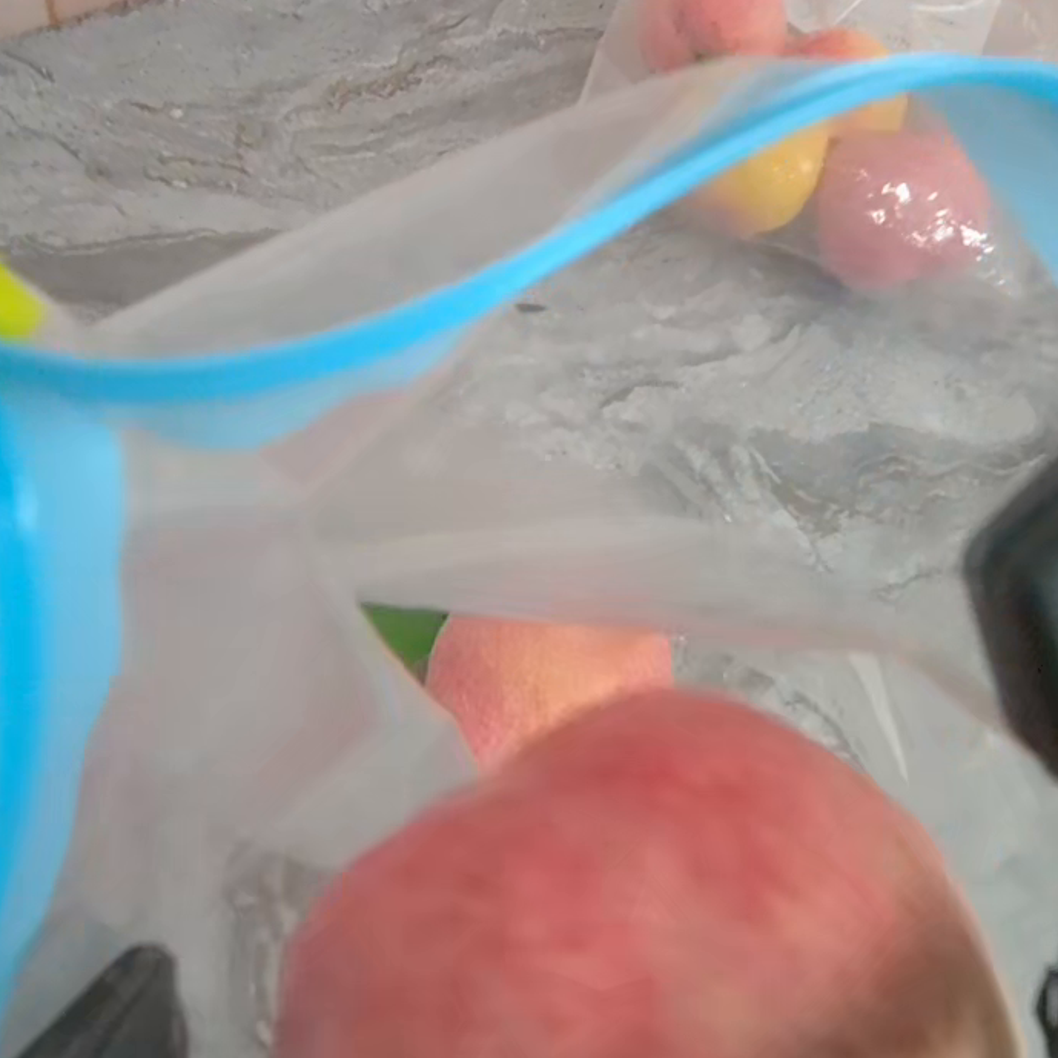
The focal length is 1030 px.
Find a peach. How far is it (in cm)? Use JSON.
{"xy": [644, 1043], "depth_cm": 8.2}
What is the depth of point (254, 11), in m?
0.49
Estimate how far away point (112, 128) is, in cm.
41.9
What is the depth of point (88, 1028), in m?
0.08
